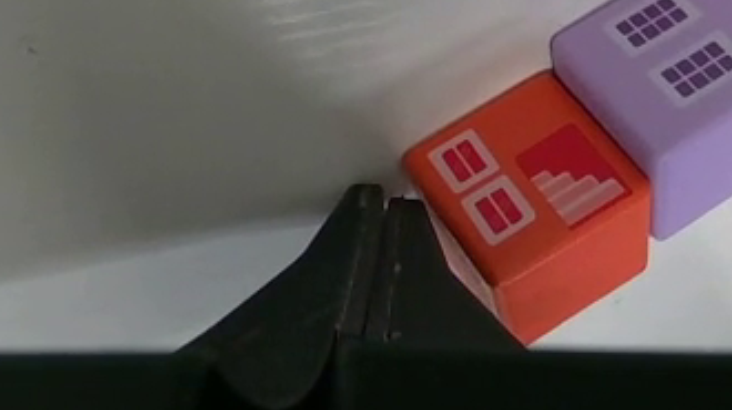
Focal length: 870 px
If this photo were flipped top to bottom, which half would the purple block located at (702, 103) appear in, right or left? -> right
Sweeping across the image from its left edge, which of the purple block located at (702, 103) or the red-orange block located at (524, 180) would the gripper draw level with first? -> the red-orange block
